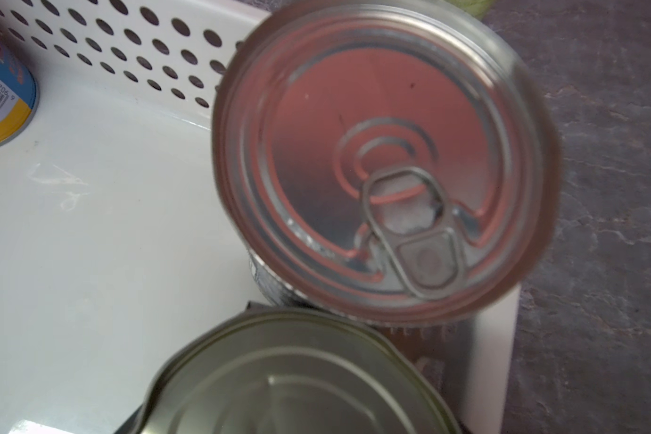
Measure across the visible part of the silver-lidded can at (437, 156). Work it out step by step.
Physical size ~ 8.7 cm
Edges: (213, 156), (559, 156)
Size in pixels = 559 - 213 = 346 px
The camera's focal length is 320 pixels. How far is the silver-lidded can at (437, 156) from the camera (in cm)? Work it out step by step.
Distance from the camera = focal length * physical size / size in pixels = 320 * 8.7 / 346 = 8.0 cm
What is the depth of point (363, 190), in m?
0.08
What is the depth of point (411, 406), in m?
0.07
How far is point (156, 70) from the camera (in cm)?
16.8
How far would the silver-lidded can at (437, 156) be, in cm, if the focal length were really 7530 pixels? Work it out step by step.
Distance from the camera = focal length * physical size / size in pixels = 7530 * 8.7 / 346 = 189.3 cm
